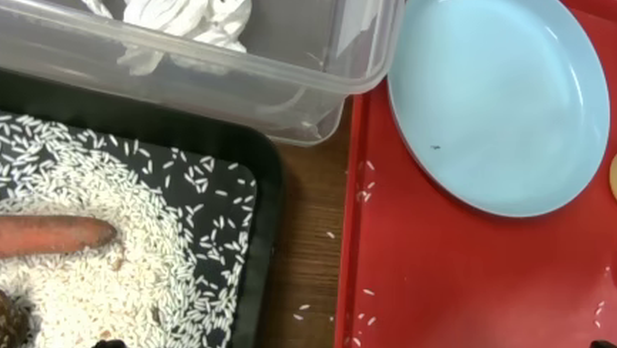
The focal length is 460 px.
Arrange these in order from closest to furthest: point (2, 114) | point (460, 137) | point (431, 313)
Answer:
point (2, 114) < point (431, 313) < point (460, 137)

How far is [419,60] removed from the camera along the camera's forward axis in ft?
1.063

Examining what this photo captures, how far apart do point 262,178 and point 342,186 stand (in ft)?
0.176

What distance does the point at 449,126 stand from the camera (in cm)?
31.8

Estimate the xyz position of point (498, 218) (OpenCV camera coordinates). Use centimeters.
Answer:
(13.5, 3.2, 31.5)

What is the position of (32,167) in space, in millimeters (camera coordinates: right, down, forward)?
(-144, -3, 260)

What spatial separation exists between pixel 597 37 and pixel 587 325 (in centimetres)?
23.8

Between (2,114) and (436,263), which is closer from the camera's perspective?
(2,114)

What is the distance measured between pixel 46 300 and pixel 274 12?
0.695ft

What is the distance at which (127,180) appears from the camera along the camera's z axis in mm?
269

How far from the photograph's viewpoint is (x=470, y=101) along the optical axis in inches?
12.85

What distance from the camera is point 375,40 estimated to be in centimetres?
21.0

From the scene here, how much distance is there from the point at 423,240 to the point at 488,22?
177 mm

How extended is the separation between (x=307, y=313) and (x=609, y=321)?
231mm

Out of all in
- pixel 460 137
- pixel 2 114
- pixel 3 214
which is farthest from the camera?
pixel 460 137

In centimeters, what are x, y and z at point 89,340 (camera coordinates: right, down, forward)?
(-11.2, 8.6, 24.5)

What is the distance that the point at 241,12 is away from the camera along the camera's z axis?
284 millimetres

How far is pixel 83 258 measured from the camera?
25.2cm

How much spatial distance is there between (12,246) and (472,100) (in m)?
0.288

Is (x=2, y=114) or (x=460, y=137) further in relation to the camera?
(x=460, y=137)

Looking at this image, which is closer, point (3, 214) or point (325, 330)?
point (3, 214)

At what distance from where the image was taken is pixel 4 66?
9.73 inches

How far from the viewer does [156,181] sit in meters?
0.272
